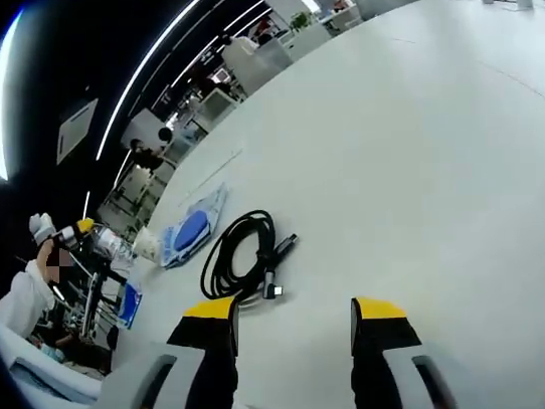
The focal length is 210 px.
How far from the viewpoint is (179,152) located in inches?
115.10

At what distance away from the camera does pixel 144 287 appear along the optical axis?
0.477 m

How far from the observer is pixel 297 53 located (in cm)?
281.1

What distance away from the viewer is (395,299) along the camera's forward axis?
10.6 centimetres

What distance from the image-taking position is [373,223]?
150 mm

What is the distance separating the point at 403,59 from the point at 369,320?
1.270ft

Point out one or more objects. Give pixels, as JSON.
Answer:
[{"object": "black cable", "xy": [244, 263]}]

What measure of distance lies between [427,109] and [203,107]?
2.716 meters

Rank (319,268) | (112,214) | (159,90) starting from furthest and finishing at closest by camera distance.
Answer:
(159,90), (112,214), (319,268)

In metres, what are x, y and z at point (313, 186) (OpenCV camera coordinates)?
(0.044, -0.020, 0.226)

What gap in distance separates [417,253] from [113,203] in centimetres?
591.0

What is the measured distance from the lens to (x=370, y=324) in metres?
0.070

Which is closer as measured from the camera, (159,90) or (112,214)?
(112,214)

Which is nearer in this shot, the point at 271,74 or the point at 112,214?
the point at 271,74

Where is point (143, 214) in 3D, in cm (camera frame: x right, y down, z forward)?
(-311.8, 23.7, 442.6)

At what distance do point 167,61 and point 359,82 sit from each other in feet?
20.161

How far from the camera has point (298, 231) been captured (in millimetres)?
204

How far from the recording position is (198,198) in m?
0.501
